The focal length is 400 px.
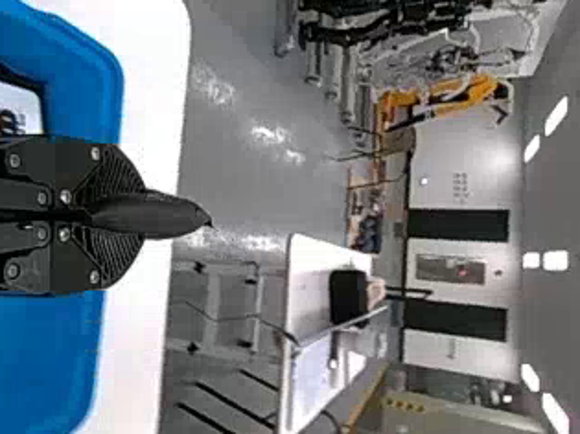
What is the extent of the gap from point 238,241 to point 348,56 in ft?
9.008

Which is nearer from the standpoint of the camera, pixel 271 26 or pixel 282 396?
pixel 282 396

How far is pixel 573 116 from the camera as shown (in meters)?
5.783

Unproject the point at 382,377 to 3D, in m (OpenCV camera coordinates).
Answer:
(1.754, 3.095, 7.728)

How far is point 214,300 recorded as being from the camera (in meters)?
1.363

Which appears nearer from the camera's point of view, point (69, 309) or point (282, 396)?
point (69, 309)

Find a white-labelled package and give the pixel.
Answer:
[6, 107]

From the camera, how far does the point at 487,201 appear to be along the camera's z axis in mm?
9001

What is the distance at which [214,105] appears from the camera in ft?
6.768

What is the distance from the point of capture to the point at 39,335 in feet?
1.071

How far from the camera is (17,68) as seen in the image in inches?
12.25

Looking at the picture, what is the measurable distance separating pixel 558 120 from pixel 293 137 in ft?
17.510

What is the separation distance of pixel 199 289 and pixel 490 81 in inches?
207.16

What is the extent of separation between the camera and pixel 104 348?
43.3 centimetres

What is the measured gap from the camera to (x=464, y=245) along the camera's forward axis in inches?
361.78

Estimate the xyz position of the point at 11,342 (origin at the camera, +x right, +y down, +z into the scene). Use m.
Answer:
(-0.236, 0.107, 0.323)

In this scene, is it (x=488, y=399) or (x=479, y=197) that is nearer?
(x=488, y=399)

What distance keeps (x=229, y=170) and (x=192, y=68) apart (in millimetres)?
583
